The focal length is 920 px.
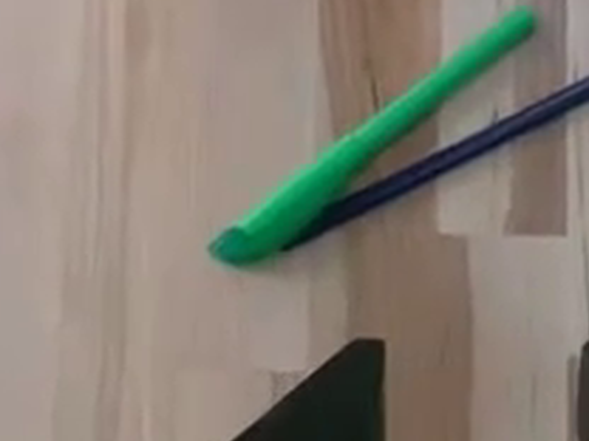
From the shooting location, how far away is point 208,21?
33.7 cm

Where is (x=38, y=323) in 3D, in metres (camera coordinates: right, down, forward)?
(-0.087, 0.036, 0.332)

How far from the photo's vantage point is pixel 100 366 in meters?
0.325

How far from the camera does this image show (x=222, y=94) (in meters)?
0.331

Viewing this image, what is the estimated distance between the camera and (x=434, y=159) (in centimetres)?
31.2

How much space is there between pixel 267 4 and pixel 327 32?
0.080 feet

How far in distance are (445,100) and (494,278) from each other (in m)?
0.064

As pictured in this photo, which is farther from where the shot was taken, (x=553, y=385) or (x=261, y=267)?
(x=261, y=267)

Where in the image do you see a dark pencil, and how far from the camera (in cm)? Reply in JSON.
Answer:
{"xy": [516, 125], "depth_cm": 30.8}

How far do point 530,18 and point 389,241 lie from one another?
92 mm

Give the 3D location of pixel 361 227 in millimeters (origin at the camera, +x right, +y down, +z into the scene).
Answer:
(24, 2, 315)

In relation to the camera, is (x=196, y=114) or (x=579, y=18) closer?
(x=579, y=18)

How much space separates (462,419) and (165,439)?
0.329 ft

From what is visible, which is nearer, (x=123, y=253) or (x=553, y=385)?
(x=553, y=385)

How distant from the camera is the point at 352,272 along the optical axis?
0.313 metres

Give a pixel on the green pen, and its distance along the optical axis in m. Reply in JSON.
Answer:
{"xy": [366, 145], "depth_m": 0.313}

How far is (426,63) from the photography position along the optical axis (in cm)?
31.9

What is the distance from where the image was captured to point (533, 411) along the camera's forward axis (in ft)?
0.966

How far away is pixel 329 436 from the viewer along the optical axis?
0.078 meters
